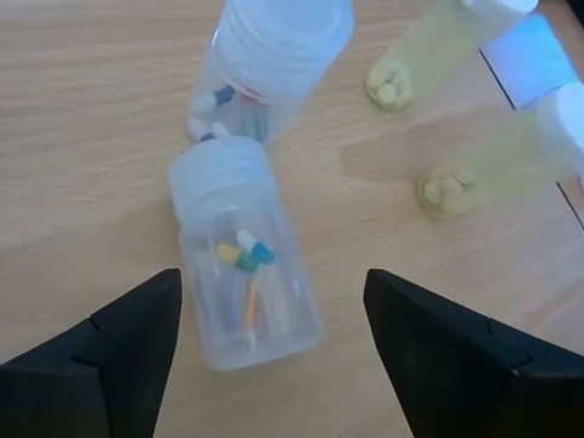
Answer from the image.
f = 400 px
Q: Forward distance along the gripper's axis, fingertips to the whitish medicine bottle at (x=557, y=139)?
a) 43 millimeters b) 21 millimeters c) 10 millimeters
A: b)
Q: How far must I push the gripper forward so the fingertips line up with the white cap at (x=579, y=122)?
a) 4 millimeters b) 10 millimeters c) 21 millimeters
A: c)
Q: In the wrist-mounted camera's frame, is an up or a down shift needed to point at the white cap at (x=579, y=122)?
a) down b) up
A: b)
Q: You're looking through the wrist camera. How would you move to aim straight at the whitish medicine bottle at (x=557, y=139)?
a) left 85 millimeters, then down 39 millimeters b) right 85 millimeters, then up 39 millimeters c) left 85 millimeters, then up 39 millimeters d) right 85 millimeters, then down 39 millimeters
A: b)
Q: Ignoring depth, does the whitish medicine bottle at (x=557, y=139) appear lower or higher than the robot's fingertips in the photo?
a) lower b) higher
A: b)
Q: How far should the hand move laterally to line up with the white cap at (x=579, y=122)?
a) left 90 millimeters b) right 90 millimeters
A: b)
